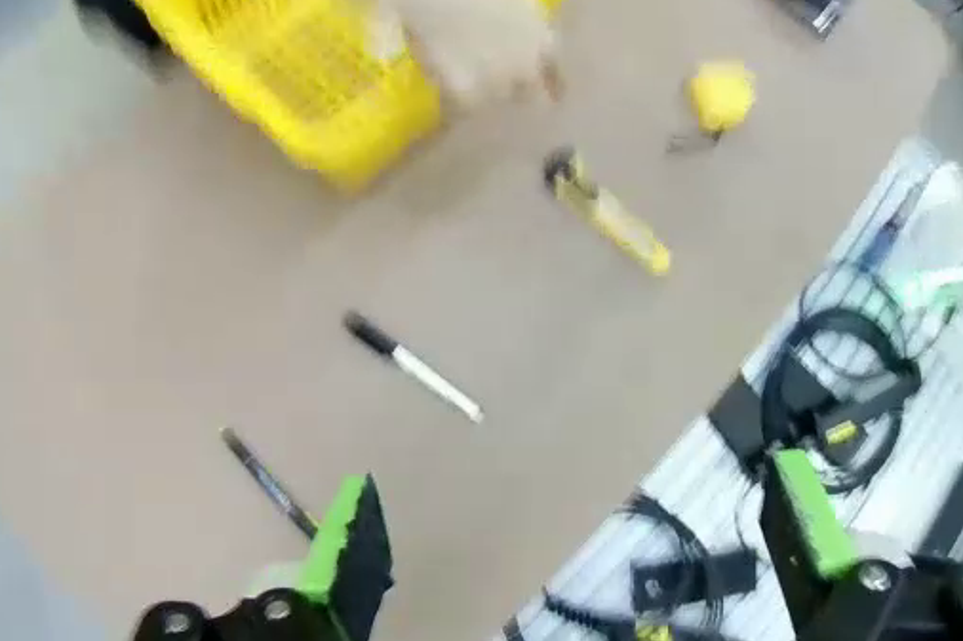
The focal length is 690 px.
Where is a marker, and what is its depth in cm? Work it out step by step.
Pixel: (368, 331)
Edge pixels: (345, 315), (482, 418)
Size in the image = √((482 − 345)² + (418 − 315)²) = 171 px
Real size ≈ 14.3 cm
Depth = focal length × real size / size in the image = 690 × 14.3 / 171 = 57.7 cm
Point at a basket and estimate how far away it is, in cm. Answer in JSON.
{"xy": [275, 37], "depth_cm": 59.9}
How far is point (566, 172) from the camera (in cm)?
61.7
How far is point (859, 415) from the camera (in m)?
0.730
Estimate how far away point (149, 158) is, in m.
0.560
